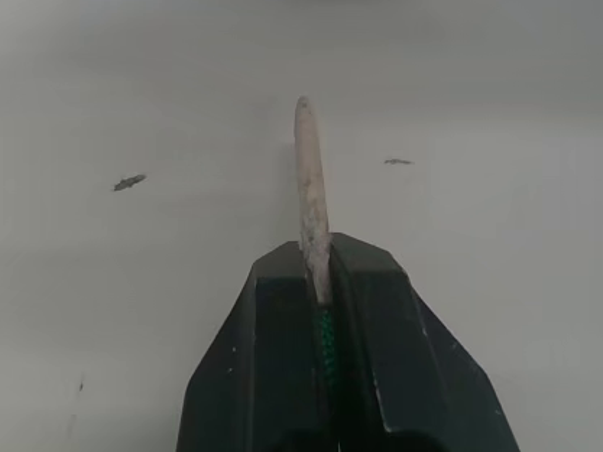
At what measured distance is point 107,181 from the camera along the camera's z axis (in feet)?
0.424

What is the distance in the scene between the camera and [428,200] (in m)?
0.126

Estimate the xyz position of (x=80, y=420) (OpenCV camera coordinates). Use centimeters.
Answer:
(-4.0, 3.5, 10.2)

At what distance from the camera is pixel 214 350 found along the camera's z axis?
0.233 feet

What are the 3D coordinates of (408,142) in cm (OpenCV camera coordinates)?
(2.5, -2.0, 13.4)

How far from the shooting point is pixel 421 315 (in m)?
0.072

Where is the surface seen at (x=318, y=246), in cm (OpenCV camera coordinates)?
(0.3, 0.3, 9.0)

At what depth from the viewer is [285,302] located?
73 mm

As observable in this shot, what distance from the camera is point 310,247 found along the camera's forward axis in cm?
9.1

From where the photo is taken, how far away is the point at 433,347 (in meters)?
0.069

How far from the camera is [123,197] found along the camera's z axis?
12.7 cm

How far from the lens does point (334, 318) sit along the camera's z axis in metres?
0.080
